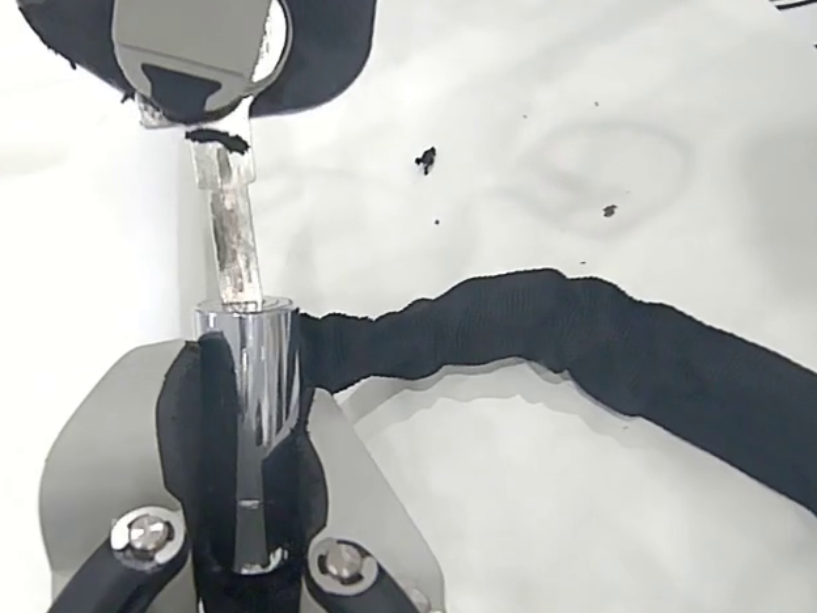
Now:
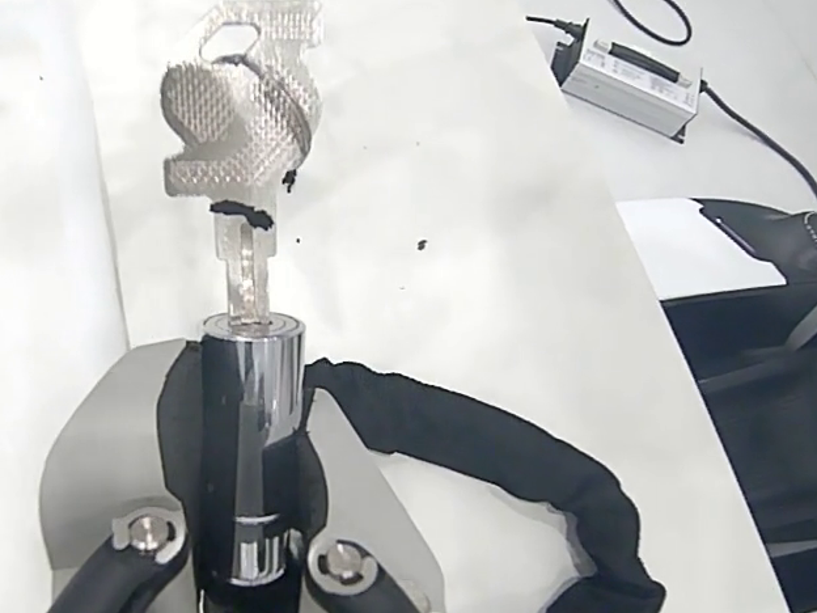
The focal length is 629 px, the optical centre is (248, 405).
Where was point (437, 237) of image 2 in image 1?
[633, 204]
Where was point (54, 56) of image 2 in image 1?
hidden
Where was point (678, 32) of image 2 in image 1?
out of view
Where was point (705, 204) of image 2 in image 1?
out of view
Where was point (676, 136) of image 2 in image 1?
out of view
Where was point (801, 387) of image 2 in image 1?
out of view
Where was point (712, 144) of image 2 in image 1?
out of view
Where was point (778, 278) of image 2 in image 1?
out of view
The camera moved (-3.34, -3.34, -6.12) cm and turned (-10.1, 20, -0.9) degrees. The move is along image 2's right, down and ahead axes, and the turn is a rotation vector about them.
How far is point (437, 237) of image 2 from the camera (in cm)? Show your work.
In image 1: (633, 204)
Lens distortion: too large to triangulate
Depth by eye ≈ 31.4 cm
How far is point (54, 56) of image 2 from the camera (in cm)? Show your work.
In image 1: hidden, so can't triangulate
Depth by eye ≈ 26.7 cm
